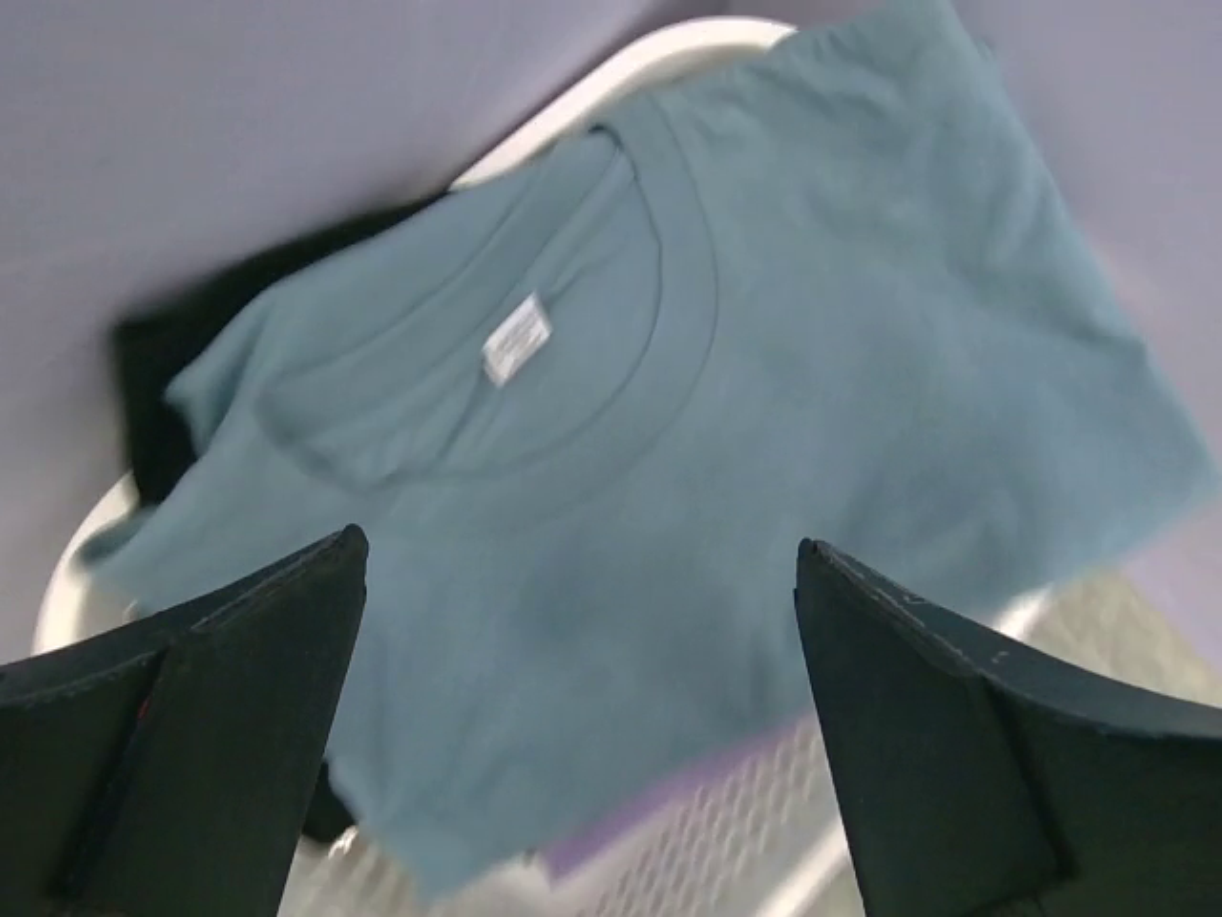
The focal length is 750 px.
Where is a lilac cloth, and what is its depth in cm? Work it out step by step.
Location: (575, 851)
Edges: (547, 868), (783, 726)
Apparent span = sqrt((783 - 547)^2 + (868 - 726)^2) = 275 px
True span ≈ 10.4 cm
Distance from the camera = focal length * true span / apparent span = 750 * 10.4 / 275 = 28.4 cm
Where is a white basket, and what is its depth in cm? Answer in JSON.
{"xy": [753, 845], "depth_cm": 25.7}
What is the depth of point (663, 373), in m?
0.279
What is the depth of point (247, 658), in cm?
10.1
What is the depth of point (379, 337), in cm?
22.0
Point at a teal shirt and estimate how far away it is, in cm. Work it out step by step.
Location: (837, 325)
Edges: (478, 188), (763, 728)
Apparent span = sqrt((763 - 478)^2 + (728 - 188)^2) = 611 px
True span ≈ 21.3 cm
Distance from the camera = focal length * true span / apparent span = 750 * 21.3 / 611 = 26.1 cm
